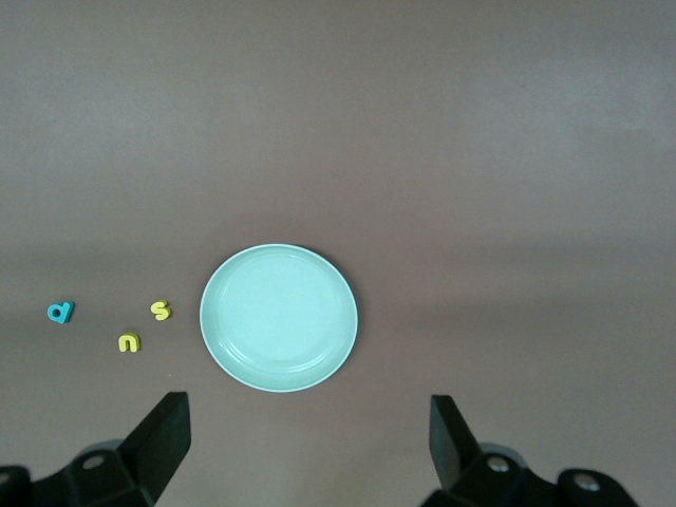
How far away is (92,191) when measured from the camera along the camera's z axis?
50.2cm

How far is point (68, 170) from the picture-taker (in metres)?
0.497

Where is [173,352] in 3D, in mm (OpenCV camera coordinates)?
(-225, 131, 550)

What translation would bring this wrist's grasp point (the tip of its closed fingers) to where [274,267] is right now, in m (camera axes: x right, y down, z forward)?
(-0.073, -0.044, 0.355)

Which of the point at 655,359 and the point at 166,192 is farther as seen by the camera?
the point at 655,359

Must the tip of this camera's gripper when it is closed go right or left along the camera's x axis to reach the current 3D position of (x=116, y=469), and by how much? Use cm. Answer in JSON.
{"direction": "left", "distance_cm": 4.7}

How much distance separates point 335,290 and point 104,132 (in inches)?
13.38

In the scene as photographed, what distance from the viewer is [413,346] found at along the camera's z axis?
547 millimetres

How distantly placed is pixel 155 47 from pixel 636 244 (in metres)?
0.634

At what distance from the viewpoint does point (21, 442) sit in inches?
22.84

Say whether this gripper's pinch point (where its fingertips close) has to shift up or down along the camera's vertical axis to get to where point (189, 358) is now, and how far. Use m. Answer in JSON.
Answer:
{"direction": "down", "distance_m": 0.081}

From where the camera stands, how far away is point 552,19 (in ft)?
1.512

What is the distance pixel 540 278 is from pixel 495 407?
0.629 feet

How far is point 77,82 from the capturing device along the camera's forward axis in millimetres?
475

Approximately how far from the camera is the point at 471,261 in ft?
1.712

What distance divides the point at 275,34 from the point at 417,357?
1.437 feet

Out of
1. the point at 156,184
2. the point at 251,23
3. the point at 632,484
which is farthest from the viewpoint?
the point at 632,484

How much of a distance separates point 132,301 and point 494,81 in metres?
0.528

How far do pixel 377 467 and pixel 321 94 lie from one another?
1.690ft

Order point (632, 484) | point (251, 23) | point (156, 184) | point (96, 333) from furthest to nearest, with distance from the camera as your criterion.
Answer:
point (632, 484) > point (96, 333) > point (156, 184) > point (251, 23)

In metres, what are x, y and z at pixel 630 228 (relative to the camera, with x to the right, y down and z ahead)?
(0.366, -0.033, 0.512)

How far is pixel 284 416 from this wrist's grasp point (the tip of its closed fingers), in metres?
0.446

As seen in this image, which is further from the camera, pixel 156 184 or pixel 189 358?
pixel 189 358

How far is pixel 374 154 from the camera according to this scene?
1.618 feet

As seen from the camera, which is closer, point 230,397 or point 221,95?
point 221,95

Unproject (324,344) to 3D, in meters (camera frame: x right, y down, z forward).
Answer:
(-0.021, 0.118, 0.540)

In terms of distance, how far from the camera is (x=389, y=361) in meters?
0.552
